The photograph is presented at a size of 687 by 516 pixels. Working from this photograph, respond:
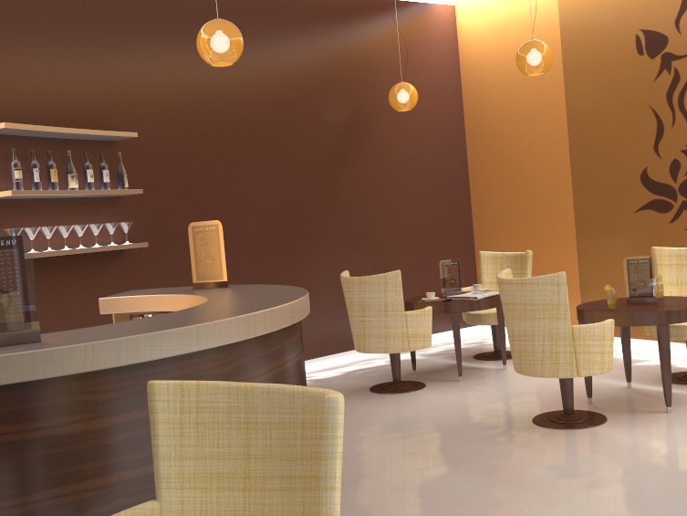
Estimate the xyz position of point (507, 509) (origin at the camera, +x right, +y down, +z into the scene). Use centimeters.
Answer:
(79, 120, 389)

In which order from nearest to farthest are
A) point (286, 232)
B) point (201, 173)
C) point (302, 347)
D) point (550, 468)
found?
point (302, 347) → point (550, 468) → point (201, 173) → point (286, 232)

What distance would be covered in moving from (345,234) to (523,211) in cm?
196

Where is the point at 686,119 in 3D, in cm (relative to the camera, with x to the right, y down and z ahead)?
(295, -119, 696)

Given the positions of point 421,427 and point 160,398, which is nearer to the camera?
point 160,398

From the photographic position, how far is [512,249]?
889cm

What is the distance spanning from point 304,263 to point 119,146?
2.29 m

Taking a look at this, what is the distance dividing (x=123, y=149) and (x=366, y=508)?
3.79 m

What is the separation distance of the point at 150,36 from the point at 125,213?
154 centimetres

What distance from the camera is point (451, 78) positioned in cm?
924

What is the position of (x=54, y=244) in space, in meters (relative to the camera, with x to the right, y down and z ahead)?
(-2.12, -0.10, 5.93)

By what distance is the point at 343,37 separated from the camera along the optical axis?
840cm

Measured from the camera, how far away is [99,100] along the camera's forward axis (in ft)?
20.9

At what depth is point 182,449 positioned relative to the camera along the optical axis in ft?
7.84

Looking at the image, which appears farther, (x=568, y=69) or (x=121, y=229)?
(x=568, y=69)

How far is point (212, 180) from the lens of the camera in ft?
23.9

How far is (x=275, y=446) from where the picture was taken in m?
2.33

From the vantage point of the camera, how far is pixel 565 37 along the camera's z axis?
7.99 m

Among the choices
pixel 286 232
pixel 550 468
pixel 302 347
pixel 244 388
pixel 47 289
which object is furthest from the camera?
pixel 286 232

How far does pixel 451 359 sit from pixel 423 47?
11.6ft

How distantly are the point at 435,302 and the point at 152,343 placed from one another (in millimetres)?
4276

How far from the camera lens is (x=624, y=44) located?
7.42 m
